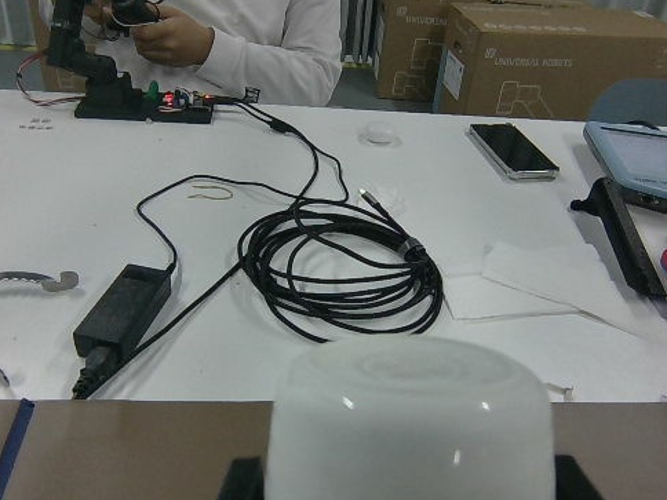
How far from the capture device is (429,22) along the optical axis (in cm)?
279.6

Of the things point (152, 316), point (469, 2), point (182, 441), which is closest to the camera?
point (182, 441)

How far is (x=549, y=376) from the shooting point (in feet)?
1.965

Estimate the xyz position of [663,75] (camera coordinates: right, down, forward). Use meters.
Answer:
(1.331, -0.707, 2.551)

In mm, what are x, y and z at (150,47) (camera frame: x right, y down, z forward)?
(-314, -349, 1119)

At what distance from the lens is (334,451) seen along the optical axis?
4.46 inches

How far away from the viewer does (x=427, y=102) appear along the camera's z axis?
9.823 feet

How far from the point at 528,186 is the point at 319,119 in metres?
0.346

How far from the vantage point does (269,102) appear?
1263 millimetres

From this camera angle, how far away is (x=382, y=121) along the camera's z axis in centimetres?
102.9

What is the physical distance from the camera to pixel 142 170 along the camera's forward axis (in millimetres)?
851

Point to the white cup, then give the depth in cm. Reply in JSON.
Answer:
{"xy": [408, 457], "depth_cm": 11.0}

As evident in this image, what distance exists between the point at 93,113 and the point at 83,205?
249mm

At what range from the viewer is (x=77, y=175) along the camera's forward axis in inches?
32.54

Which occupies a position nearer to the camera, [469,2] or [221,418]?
[221,418]

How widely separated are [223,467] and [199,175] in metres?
0.510

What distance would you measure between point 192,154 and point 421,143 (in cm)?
33.9

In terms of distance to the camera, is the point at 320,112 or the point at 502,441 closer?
the point at 502,441
